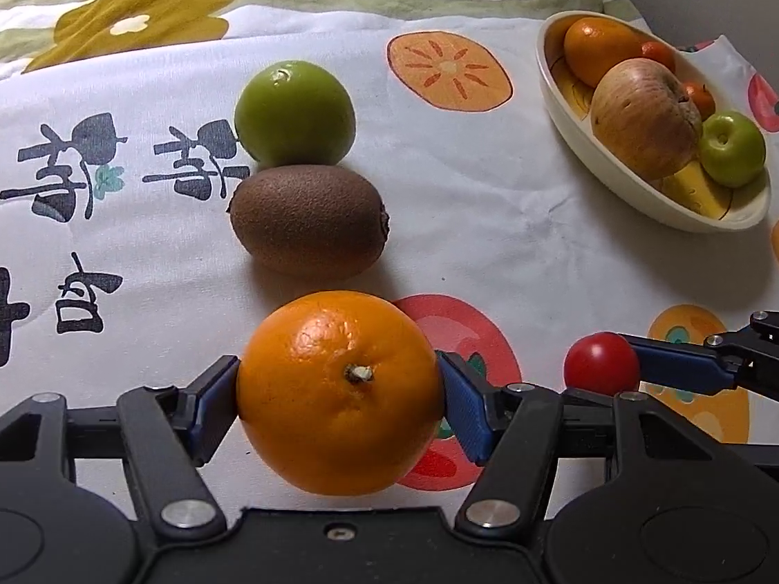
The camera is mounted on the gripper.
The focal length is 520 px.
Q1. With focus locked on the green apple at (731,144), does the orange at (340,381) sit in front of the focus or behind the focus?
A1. in front of the focus

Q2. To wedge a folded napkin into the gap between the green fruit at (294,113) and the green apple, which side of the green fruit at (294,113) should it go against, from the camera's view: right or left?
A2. right

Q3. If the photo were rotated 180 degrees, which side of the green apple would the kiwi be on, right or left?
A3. right

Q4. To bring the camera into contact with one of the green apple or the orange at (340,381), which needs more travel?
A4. the green apple

